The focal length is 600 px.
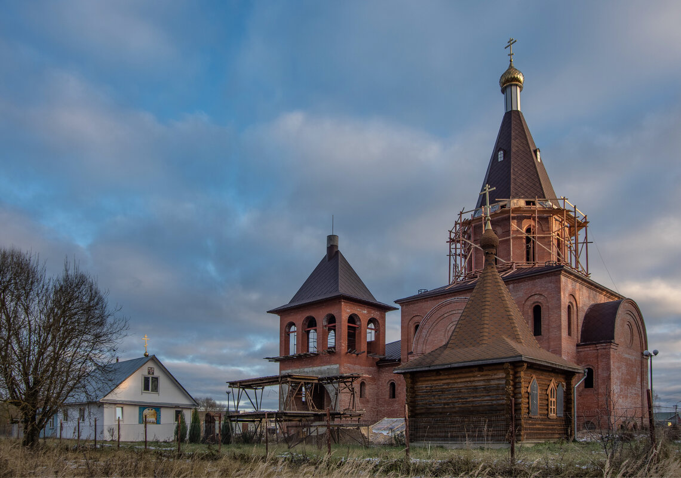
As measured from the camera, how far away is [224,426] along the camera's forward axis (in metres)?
24.4

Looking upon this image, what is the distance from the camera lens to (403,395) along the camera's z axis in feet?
88.6

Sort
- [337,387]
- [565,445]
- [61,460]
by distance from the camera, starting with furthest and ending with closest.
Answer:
[337,387]
[565,445]
[61,460]

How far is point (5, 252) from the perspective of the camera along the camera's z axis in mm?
18672

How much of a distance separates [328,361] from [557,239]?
11617 millimetres

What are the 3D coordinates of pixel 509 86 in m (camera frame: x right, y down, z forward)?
(8.42, -7.60, 30.00)

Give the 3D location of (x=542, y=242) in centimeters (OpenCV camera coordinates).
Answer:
(879, 16, 2612)

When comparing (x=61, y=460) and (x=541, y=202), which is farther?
(x=541, y=202)

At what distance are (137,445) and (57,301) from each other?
20.9 ft

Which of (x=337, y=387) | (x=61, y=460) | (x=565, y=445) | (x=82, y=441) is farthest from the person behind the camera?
(x=337, y=387)

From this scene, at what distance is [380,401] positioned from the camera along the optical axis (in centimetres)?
2806

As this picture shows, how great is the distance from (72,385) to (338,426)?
27.8 ft

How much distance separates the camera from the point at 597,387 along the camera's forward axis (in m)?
21.1

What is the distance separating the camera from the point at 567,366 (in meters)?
17.3

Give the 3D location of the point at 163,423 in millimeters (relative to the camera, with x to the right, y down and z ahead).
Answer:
(-8422, 8835, 28688)

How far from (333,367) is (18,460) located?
17.4 meters

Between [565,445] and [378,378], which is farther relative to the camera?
[378,378]

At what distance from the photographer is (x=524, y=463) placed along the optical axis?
32.7 ft

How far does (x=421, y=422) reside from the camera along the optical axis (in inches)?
652

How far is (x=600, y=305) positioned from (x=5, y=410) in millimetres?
21525

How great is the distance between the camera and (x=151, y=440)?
26.8 m

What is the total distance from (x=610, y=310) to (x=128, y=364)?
23151mm
